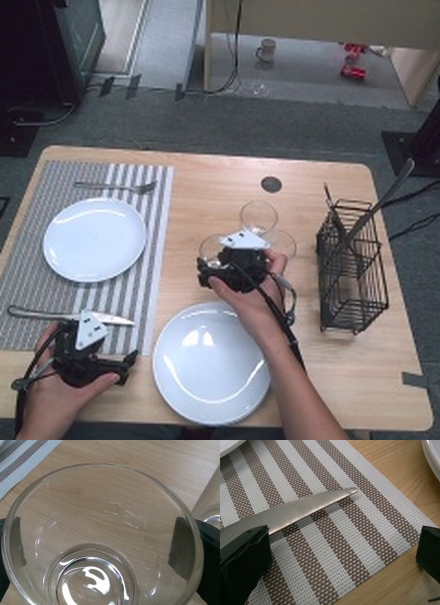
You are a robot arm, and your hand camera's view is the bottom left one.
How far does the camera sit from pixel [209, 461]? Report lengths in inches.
It's roughly 9.6 inches from the lens.
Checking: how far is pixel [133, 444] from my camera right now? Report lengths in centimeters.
25.1 centimeters or so.
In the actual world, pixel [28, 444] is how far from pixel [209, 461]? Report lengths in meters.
I get 0.203 meters.
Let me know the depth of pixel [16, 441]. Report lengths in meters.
Its depth is about 0.236 meters.
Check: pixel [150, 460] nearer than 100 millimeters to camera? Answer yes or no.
No.
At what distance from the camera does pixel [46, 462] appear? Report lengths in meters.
Depth: 0.220 meters.
